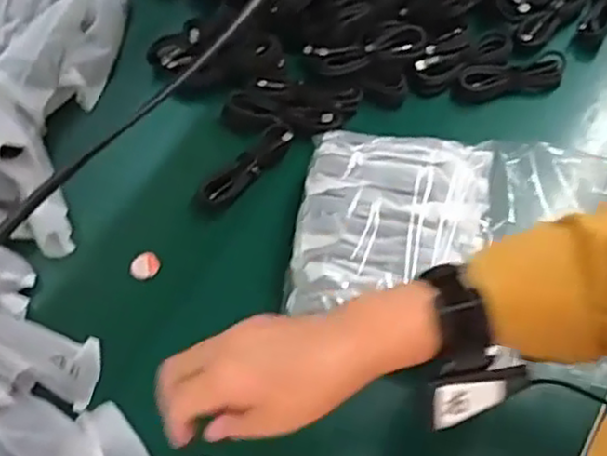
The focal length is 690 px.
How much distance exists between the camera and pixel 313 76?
0.706 m

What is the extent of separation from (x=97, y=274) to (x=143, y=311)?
5.5cm

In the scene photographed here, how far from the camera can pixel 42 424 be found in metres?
0.535

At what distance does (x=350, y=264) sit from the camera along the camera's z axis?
557 mm

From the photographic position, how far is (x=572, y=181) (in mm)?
581

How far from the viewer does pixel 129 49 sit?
0.764 m

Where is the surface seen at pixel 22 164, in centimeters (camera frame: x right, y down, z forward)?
(-23.7, -5.0, 61.5)

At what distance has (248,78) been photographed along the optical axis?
718 millimetres

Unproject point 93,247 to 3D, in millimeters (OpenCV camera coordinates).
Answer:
(-190, 21, 644)

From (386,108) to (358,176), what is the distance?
0.444 feet

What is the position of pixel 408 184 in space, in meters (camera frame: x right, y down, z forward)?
(0.092, -0.035, 0.597)

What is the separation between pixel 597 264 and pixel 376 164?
263 mm

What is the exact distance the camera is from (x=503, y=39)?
0.748 metres

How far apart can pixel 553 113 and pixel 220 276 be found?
0.386m

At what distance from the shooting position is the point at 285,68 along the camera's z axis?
0.726m

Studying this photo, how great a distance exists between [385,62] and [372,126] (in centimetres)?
6.3

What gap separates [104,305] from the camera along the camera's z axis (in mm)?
612

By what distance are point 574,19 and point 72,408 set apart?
2.093ft
